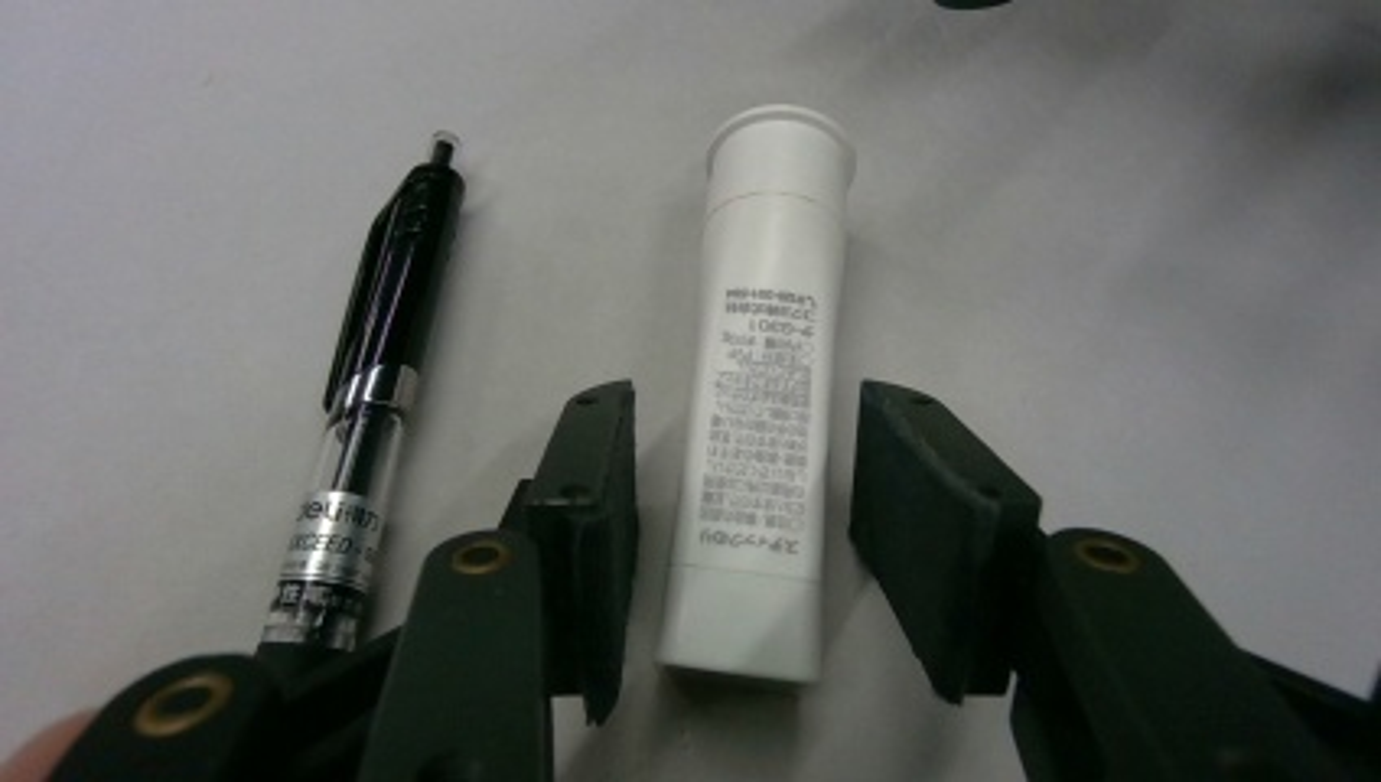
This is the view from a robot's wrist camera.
The physical width of the small white tube comes out to 0.7 in.
Weighing the pen against the small white tube for camera distance, the nearer is the small white tube.
